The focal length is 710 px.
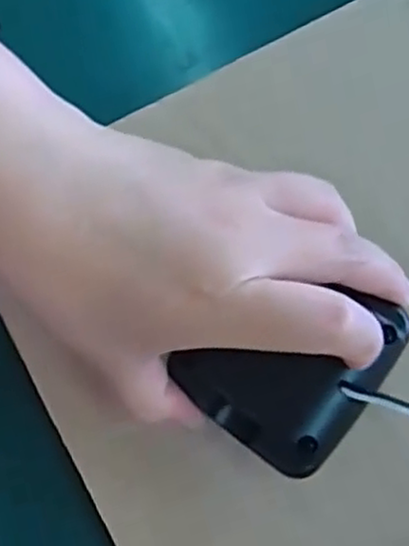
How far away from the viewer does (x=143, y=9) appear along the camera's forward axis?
0.758 metres

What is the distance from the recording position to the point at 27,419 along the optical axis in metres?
0.291

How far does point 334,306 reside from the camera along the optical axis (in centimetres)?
20.8

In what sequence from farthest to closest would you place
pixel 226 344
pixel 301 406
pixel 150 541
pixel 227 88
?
pixel 227 88 > pixel 150 541 > pixel 301 406 > pixel 226 344

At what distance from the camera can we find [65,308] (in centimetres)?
22.6

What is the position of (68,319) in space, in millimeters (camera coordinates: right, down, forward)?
(-44, 14, 228)

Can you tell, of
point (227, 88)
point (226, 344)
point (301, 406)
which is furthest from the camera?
point (227, 88)

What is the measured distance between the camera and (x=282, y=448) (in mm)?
252

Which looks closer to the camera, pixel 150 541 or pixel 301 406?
pixel 301 406

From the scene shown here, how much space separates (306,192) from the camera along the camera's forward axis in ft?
0.774

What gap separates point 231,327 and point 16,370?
0.114m

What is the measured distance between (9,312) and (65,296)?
0.227ft

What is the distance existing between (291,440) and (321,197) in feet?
0.269

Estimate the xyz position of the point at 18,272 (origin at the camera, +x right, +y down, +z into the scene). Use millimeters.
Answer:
(-59, -1, 223)

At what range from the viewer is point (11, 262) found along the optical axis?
0.222 m

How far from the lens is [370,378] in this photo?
25.4 cm

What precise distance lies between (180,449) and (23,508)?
0.068 metres

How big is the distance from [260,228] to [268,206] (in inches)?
0.41

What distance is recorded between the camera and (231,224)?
0.707 ft

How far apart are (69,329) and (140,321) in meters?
0.025

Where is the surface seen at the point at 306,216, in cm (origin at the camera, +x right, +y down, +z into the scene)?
(3.3, -1.9, 23.2)

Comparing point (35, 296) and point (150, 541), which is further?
point (150, 541)
